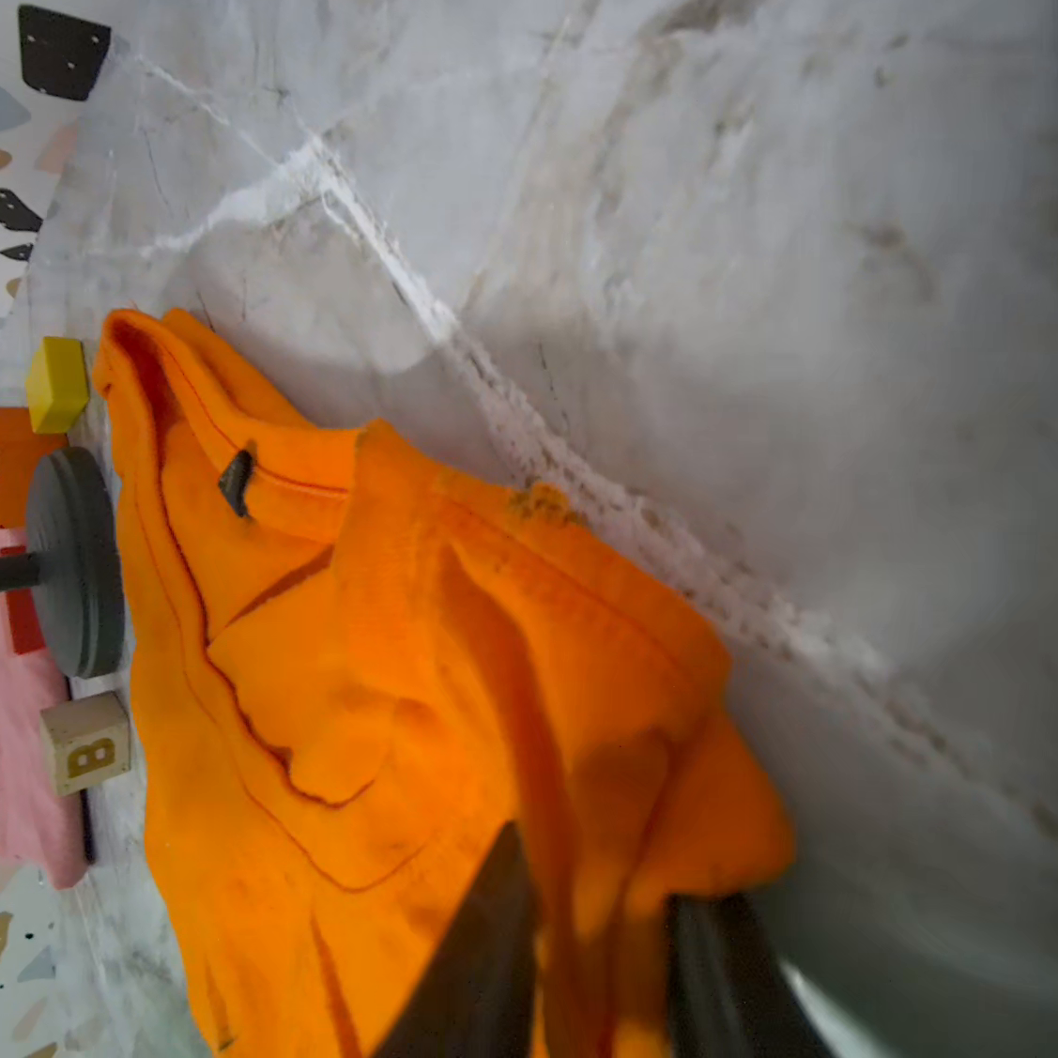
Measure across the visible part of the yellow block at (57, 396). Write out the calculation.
Physical size ≈ 4.9 cm
Edge pixels: (49, 337), (63, 432)
Size in the image = √((63 − 49)² + (432 − 337)²) = 96 px
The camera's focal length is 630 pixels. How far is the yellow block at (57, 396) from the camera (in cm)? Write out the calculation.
Depth = focal length × physical size ÷ size in the image = 630 × 4.9 ÷ 96 = 32.2 cm
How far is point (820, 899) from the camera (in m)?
0.08
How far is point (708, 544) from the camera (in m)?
0.09
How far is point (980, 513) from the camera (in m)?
0.07
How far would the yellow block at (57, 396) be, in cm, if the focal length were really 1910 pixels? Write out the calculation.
Depth = focal length × physical size ÷ size in the image = 1910 × 4.9 ÷ 96 = 97.5 cm
